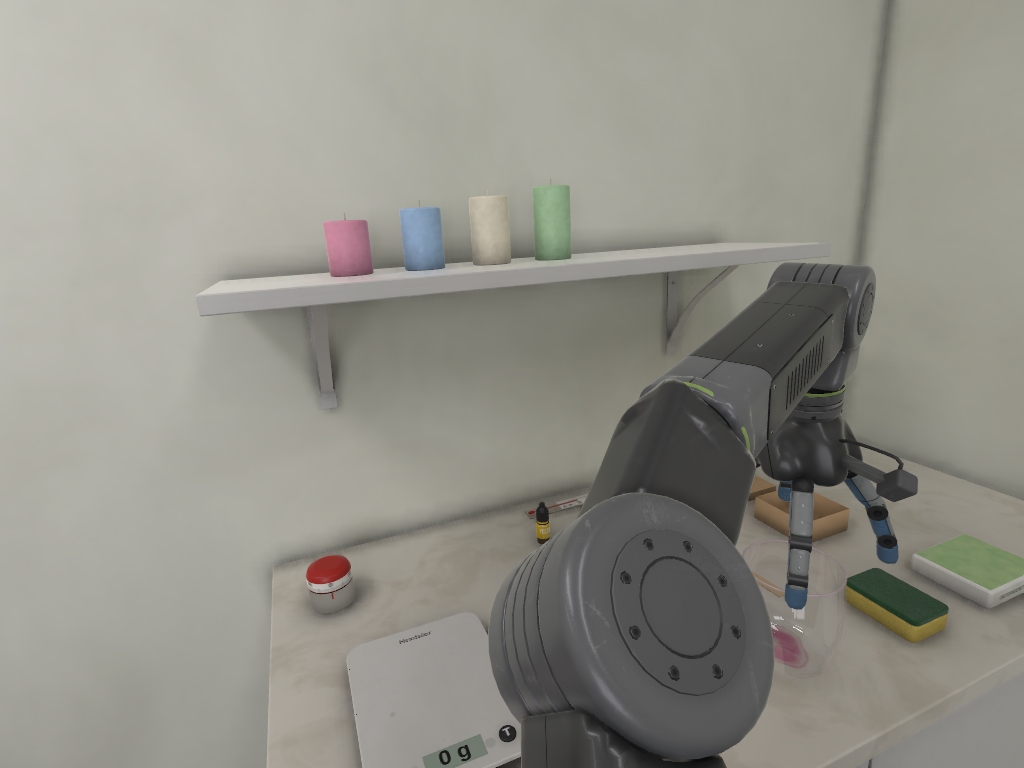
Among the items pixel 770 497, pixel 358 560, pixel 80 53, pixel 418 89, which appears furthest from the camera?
pixel 770 497

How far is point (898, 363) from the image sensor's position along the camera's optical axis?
3.897 ft

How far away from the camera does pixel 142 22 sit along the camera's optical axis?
2.188 feet

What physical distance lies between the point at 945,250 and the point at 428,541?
3.755ft

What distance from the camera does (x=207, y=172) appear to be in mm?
728

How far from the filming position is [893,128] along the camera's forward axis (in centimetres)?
112.5

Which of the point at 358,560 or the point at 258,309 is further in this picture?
the point at 358,560

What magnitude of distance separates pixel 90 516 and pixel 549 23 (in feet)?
3.31

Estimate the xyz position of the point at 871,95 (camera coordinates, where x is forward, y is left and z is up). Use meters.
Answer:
(1.138, -0.757, 0.607)

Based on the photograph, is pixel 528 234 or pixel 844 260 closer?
pixel 528 234

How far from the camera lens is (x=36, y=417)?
719mm

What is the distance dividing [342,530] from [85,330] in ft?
1.54

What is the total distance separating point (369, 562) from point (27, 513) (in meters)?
0.47

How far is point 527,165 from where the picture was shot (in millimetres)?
893

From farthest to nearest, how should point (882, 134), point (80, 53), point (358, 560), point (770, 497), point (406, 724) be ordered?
point (882, 134) → point (770, 497) → point (358, 560) → point (80, 53) → point (406, 724)

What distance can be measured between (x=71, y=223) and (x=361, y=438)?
1.558 ft

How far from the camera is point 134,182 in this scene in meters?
0.70

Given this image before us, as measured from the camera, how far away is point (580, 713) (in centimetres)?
19.5

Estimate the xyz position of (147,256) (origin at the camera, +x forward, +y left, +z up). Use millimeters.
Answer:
(724, 488, 171)

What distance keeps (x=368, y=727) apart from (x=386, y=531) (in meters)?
0.41

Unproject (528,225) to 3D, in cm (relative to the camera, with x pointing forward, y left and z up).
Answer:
(91.7, -2.8, 26.9)

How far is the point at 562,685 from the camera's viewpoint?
20.3 cm

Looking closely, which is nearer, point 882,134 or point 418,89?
point 418,89
